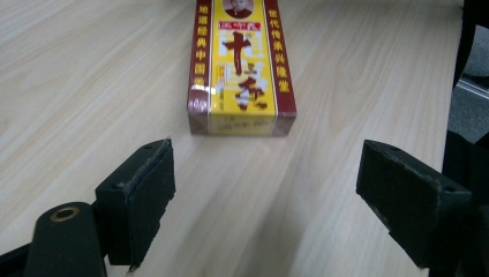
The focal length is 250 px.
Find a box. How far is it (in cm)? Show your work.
Position in the image: (240, 100)
Opposite edges: (190, 68), (288, 68)
Size in pixels = 288 - 190 = 98 px
Actual size ~ 5.7 cm
Depth = focal length * actual size / size in pixels = 250 * 5.7 / 98 = 14.5 cm
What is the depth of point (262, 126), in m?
0.14
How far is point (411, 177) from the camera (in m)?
0.07
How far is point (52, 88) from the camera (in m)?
0.16
